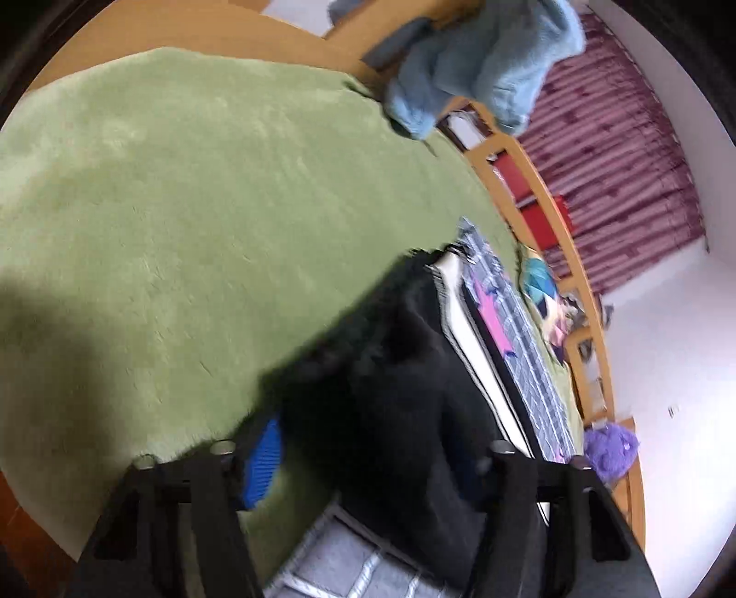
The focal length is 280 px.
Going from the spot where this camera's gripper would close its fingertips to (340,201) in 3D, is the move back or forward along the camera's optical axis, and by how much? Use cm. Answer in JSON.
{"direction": "forward", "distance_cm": 5.2}

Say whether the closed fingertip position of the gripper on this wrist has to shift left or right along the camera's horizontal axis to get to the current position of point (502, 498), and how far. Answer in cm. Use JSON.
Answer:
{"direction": "right", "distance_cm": 3.6}

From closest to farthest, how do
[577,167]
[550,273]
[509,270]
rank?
1. [509,270]
2. [550,273]
3. [577,167]

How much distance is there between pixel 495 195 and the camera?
93.2 cm

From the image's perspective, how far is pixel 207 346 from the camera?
0.267ft

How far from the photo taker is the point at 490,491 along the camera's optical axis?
0.06 m

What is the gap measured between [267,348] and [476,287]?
0.30 m

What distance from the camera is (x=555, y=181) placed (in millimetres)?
1699

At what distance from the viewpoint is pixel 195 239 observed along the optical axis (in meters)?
0.09

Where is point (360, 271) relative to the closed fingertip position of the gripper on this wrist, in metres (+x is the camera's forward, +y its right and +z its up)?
(0.038, -0.001, 0.064)

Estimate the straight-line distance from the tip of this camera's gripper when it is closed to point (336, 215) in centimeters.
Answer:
11.2

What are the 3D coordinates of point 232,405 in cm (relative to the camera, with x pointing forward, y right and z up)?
(8.2, -4.2, -2.8)

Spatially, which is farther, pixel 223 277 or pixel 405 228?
pixel 405 228

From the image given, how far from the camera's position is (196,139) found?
3.84 inches

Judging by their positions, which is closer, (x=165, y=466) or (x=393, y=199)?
(x=165, y=466)

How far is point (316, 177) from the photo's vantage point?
170mm

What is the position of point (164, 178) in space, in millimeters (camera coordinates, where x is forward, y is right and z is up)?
(81, -78, 56)

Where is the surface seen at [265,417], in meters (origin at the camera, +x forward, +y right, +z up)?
(0.088, -0.033, -0.033)

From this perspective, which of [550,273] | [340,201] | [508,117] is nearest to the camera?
[340,201]

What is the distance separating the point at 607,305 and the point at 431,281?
2.86m

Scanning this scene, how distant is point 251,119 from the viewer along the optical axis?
13.6 centimetres

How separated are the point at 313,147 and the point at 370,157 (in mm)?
104

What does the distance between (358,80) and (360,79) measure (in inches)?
0.42

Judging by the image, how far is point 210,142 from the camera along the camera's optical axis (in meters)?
0.10

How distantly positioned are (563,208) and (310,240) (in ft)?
8.01

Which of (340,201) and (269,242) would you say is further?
(340,201)
